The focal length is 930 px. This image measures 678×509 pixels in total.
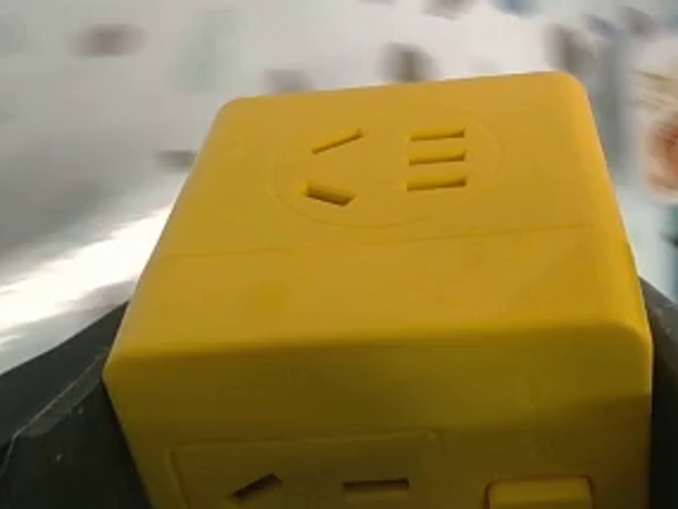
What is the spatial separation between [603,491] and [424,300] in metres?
0.030

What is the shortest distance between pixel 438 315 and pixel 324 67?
174mm

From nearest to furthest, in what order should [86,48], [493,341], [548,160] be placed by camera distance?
[493,341] → [548,160] → [86,48]

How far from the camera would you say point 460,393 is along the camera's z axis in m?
0.096

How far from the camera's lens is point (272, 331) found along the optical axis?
9.7 centimetres

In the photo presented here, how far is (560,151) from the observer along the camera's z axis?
0.117 meters

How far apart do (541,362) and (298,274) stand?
2.8 centimetres

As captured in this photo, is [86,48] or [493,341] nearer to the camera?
[493,341]

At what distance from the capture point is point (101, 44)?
223 mm

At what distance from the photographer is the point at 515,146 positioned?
0.119 metres

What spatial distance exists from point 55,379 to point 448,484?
0.043m

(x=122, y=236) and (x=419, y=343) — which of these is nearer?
(x=419, y=343)

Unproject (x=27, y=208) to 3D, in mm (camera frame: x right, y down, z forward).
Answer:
(-70, -11, 221)

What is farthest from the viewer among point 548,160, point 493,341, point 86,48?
point 86,48

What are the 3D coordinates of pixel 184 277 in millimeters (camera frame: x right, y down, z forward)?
(-17, 2, 107)

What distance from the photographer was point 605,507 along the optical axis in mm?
104

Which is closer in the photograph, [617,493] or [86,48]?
[617,493]

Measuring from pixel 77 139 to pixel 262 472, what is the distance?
0.140 metres

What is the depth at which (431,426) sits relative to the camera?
99 millimetres

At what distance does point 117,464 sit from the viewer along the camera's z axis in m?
0.112

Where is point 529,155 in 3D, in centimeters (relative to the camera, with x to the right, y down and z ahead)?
(2.5, -1.3, 11.7)

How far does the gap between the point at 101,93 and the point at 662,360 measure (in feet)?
0.525

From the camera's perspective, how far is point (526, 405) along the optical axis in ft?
0.317
